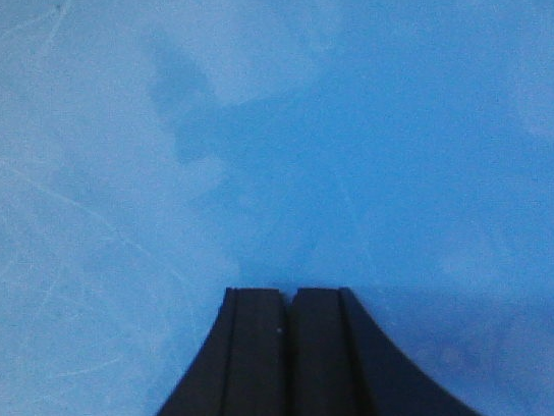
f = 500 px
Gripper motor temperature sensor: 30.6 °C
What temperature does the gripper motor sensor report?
The gripper motor sensor reports a temperature of 30.6 °C.
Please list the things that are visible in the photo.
Black gripper fingers; scuffed blue surface
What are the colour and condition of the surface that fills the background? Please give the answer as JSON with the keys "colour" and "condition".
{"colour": "blue", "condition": "scratched and scuffed"}
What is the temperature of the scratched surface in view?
Cannot be determined from the photo.
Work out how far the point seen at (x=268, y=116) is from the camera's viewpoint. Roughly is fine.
The depth is 12 centimeters.
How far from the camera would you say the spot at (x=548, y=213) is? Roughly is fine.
The spot at (x=548, y=213) sits about 11 centimeters away.
